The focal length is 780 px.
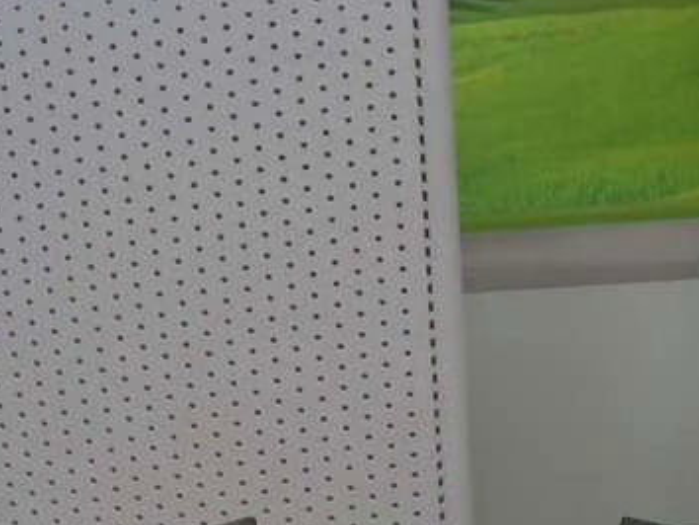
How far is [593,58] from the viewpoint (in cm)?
108.1

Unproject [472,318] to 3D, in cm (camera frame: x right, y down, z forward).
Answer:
(17.8, 8.1, 110.4)

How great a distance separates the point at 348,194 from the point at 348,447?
19.3 cm

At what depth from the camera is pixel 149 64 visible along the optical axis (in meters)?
0.600

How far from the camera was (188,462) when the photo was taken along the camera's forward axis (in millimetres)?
602

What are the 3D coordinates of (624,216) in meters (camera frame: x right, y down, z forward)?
(0.388, -0.065, 1.081)

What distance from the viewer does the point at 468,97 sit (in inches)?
42.97

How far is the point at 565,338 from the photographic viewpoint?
109.3 cm

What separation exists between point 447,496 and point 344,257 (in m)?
0.203

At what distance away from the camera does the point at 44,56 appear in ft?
1.991

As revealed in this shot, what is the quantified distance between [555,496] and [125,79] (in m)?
0.835

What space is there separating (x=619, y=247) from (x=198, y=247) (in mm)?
692

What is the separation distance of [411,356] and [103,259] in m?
0.245

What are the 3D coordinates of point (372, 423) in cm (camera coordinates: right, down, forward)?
(1.8, 12.4, 58.8)

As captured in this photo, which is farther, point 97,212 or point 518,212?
point 518,212

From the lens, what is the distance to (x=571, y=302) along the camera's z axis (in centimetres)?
109.1

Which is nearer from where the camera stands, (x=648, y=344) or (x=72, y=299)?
(x=72, y=299)

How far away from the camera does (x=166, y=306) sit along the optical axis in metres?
0.601

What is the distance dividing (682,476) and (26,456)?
0.892 m

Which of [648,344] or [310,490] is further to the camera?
[648,344]

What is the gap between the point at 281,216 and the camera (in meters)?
0.592
